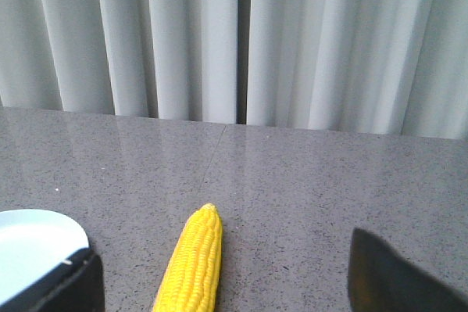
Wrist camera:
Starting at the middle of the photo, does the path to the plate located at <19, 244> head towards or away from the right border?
away from
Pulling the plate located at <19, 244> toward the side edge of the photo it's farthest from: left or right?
right
